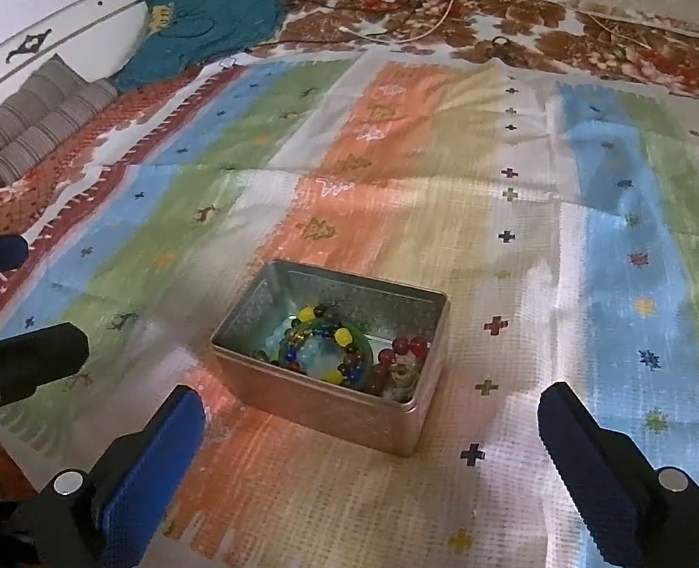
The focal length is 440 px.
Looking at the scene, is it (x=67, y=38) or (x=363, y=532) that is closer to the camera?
(x=363, y=532)

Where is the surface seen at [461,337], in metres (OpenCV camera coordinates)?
(0.087, 0.042, 0.333)

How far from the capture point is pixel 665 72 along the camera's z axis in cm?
64.6

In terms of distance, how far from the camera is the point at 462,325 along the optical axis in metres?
0.34

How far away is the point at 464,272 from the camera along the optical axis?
0.38 meters

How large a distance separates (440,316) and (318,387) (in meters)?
0.09

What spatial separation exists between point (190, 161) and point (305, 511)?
49.1 cm

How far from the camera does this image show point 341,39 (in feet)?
2.79

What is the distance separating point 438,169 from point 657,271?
268 millimetres

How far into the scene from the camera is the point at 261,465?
27.2cm

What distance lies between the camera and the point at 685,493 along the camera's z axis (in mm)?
57

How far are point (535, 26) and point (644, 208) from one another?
62.0cm

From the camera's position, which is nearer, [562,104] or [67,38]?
[562,104]

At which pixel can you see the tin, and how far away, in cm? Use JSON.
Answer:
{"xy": [323, 400], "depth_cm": 25.4}

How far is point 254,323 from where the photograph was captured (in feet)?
1.06

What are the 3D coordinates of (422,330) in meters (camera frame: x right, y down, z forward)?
(0.053, 0.034, 0.313)

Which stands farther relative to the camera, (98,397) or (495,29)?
(495,29)

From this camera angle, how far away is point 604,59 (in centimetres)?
69.4
